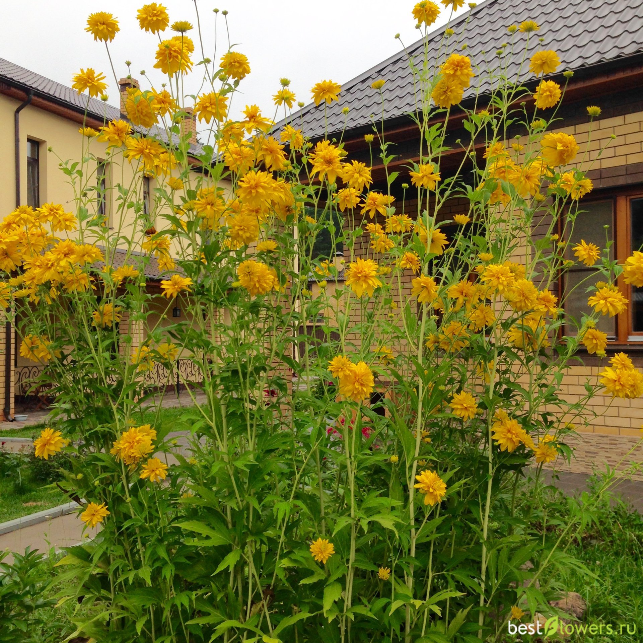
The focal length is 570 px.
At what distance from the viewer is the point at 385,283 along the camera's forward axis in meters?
2.18

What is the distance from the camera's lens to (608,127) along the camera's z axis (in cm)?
566

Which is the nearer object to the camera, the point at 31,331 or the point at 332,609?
the point at 332,609

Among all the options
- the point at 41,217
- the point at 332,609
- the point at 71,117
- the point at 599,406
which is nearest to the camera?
the point at 332,609

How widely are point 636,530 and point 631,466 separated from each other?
1.69m

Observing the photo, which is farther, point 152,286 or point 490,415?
point 152,286

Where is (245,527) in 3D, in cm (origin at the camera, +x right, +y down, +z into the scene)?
(-21, 58, 160)

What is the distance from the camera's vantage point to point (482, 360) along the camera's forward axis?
1.87 meters

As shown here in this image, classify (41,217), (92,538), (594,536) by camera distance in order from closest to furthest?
(41,217) < (594,536) < (92,538)

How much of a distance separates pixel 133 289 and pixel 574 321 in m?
1.41

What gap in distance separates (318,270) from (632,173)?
4.82 metres

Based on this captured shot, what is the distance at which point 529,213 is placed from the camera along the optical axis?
73.5 inches

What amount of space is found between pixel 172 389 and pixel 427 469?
13989 mm

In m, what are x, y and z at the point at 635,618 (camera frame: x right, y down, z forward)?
(1.28, 1.21, 2.32)

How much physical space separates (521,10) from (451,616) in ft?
24.9

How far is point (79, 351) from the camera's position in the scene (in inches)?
77.2

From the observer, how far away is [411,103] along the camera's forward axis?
679 centimetres

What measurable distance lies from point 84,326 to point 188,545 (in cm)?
82

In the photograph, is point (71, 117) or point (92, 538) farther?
point (71, 117)

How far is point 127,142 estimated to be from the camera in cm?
185

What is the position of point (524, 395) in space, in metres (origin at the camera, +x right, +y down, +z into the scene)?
(0.66, 0.24, 1.85)

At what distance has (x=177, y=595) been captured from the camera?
164 centimetres

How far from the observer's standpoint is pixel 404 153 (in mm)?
6863
